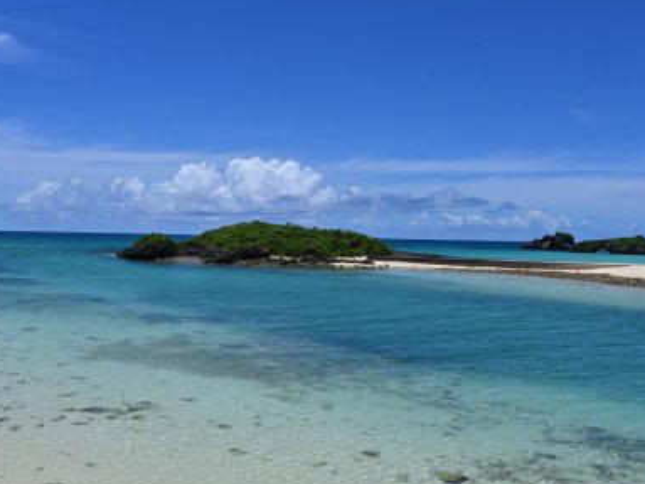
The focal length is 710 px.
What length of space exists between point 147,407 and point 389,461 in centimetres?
642

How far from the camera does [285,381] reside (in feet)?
64.3

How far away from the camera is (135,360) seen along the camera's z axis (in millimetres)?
22539

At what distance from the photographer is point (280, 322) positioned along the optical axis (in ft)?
107

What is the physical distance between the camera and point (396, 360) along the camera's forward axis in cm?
2376

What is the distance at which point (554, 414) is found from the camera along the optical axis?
54.6 feet

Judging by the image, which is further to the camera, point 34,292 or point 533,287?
point 533,287

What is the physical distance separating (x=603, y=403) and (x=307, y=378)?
308 inches

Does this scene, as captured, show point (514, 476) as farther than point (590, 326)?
No

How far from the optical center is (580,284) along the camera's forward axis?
62754 millimetres

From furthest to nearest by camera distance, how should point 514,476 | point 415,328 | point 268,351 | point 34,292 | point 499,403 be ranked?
point 34,292
point 415,328
point 268,351
point 499,403
point 514,476

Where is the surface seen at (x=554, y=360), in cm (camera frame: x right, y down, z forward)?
(787, 401, 2413)

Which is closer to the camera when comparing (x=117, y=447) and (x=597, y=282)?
(x=117, y=447)

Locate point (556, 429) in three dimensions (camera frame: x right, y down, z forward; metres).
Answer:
(5.05, 4.04, 15.32)

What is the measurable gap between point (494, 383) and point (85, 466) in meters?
11.9

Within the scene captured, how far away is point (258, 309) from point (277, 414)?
72.3ft

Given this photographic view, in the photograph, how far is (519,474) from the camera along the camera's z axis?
485 inches

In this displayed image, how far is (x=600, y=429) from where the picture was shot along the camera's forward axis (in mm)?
15446

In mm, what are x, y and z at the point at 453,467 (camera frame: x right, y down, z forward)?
(2331, 4016, 12541)

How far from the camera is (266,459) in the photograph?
1273cm

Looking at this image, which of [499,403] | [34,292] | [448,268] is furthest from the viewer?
[448,268]

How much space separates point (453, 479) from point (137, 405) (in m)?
8.03

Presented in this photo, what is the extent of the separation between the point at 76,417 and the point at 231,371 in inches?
248
